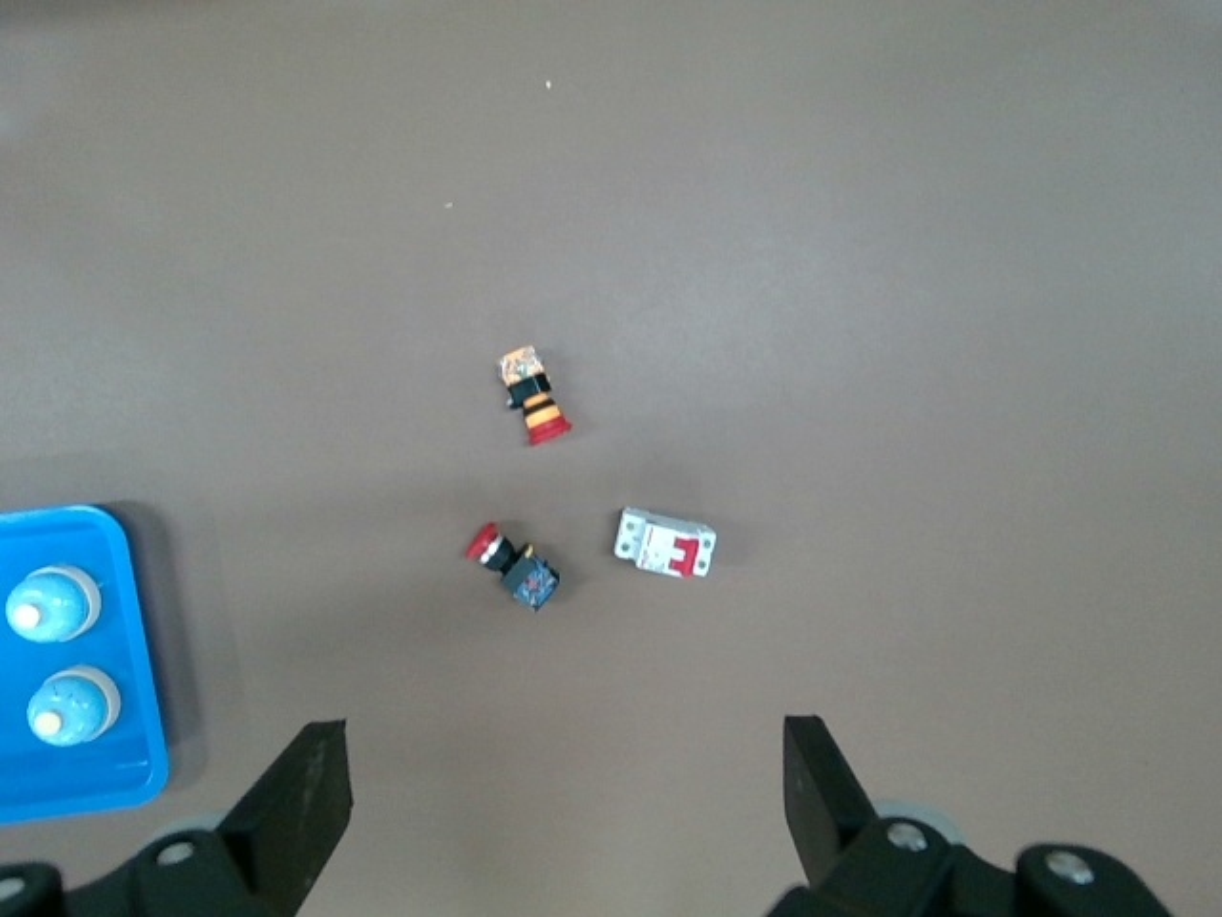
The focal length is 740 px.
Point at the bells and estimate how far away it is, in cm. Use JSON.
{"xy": [52, 606], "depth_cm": 60.4}
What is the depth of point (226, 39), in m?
0.59
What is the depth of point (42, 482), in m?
0.63
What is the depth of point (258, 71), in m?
0.60
